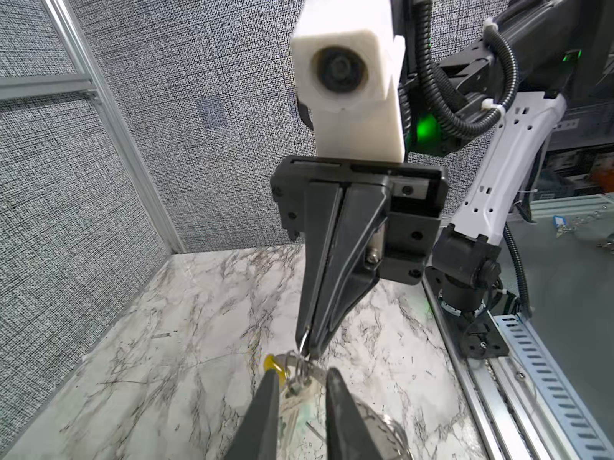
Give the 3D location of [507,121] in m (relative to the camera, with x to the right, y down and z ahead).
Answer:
(0.281, -0.143, 0.373)

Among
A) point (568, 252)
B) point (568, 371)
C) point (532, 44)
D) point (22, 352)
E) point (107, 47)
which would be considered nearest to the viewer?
point (532, 44)

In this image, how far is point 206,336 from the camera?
0.519m

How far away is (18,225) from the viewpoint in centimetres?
47.6

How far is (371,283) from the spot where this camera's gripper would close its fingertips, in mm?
82

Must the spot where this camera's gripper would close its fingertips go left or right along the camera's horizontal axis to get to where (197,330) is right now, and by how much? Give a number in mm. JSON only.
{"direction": "left", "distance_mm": 230}

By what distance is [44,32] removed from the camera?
1.787 feet

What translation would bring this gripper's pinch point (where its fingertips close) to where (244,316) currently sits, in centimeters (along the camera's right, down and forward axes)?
(-13.1, 12.2, 45.6)

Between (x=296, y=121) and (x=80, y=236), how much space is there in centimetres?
57.1

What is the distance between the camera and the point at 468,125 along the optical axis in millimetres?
204

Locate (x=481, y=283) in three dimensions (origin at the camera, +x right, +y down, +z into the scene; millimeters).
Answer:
(264, 77, 397)

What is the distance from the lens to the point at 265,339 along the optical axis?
0.489 metres

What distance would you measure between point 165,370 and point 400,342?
16.94 inches

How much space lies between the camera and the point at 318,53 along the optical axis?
0.098 meters

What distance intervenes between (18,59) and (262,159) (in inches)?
19.90

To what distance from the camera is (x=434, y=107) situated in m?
0.194

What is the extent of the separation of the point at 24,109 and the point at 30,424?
1.814 feet

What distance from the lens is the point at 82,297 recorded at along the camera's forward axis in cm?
56.9

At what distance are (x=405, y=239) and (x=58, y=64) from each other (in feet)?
2.668

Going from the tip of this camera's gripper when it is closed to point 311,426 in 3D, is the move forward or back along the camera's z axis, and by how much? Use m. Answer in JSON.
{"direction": "back", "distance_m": 0.028}

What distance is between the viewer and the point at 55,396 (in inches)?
18.33

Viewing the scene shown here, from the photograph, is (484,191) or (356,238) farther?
(484,191)

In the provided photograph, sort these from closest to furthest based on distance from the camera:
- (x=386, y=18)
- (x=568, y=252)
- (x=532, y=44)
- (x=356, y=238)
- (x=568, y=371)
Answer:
1. (x=386, y=18)
2. (x=356, y=238)
3. (x=532, y=44)
4. (x=568, y=371)
5. (x=568, y=252)

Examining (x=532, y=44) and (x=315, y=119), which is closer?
(x=315, y=119)

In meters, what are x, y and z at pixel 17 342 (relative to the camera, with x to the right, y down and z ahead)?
(-0.534, 0.193, 0.453)

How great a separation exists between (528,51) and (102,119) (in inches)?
33.66
